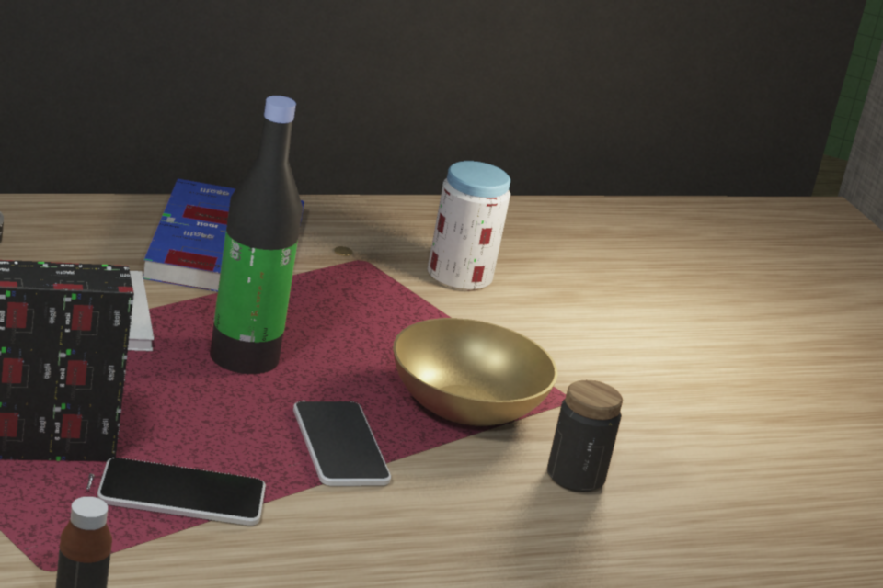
1. how about point column 488, row 228, is it farther than 5 meters from the camera
Write 1 for yes and 0 for no.
0
2. Determine whether the bowl at pixel column 473, row 370 is positioned at a distance of less than 0.9 meters from the camera. Write 1 for yes and 0 for no.
0
3. Tell me the distance from the viewpoint to the jar at pixel column 585, row 435.
Around 1.95 meters
4. Tell me how far it is between the bottle at pixel column 258, row 253 and the jar at pixel column 585, row 435.
Around 0.39 meters
5. What distance is the bottle at pixel column 258, row 253 from the camera at?
Around 2.02 meters
